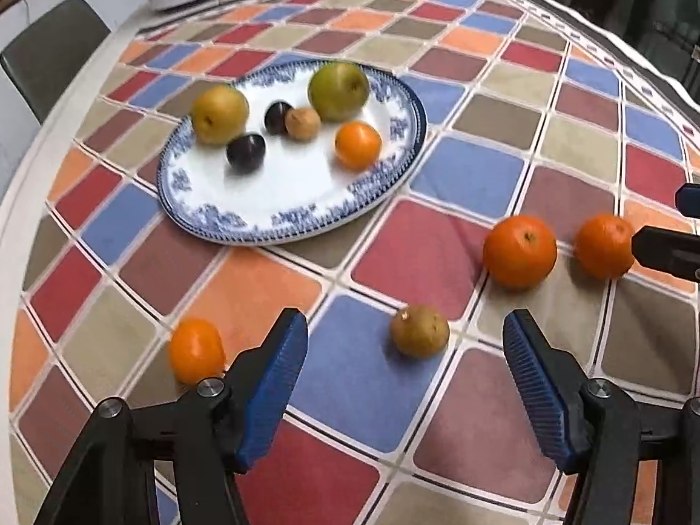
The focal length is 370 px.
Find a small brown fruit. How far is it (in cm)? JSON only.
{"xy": [417, 329], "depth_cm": 16.5}
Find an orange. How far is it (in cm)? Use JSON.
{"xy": [522, 244], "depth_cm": 18.5}
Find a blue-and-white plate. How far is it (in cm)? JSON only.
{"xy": [300, 195], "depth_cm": 24.3}
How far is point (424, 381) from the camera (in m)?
0.172
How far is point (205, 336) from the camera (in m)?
0.159
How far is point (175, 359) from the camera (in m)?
0.148
